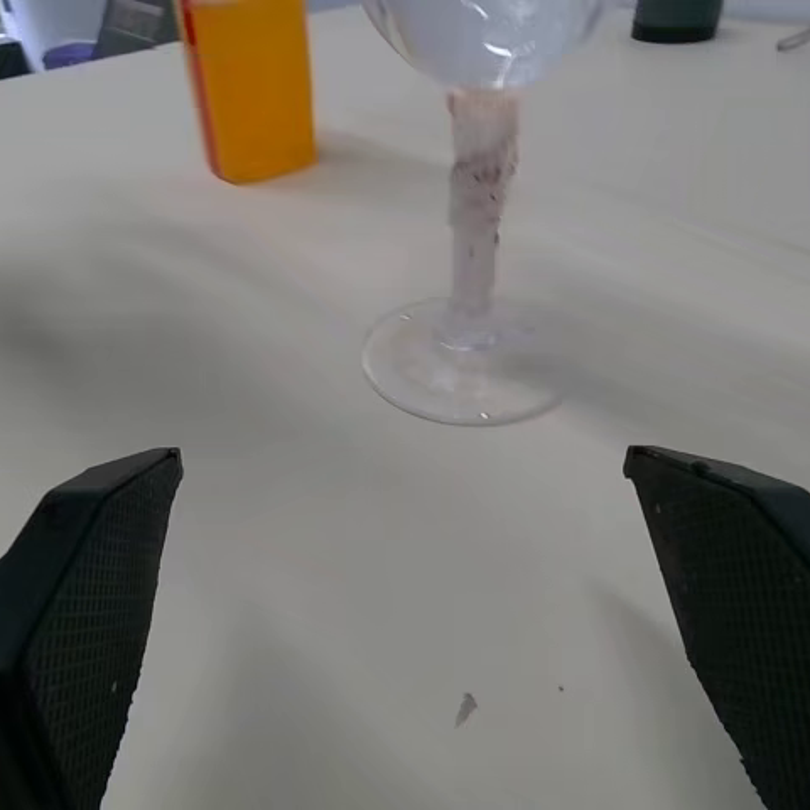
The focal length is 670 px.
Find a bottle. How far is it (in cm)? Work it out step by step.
Position in the image: (247, 46)
Opposite edges: (194, 93), (308, 85)
Size in pixels = √((308 − 194)² + (93 − 85)²) = 114 px
True size ≈ 6.0 cm
Distance = focal length × true size / size in pixels = 670 × 6.0 / 114 = 35.3 cm
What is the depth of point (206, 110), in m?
0.339
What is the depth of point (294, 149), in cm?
37.3
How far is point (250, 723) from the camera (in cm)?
12.7
